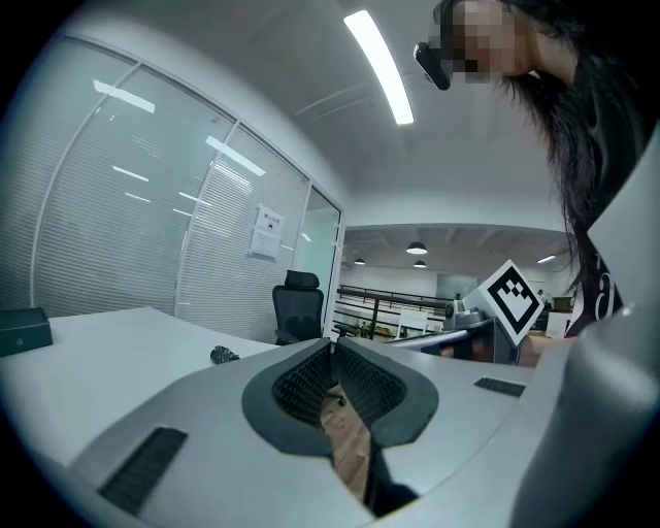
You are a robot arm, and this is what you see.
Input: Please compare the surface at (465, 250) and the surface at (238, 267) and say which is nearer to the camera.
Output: surface at (238, 267)
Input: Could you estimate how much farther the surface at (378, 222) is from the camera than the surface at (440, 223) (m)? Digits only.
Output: 0.50
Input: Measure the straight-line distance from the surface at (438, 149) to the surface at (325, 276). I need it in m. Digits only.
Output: 2.90
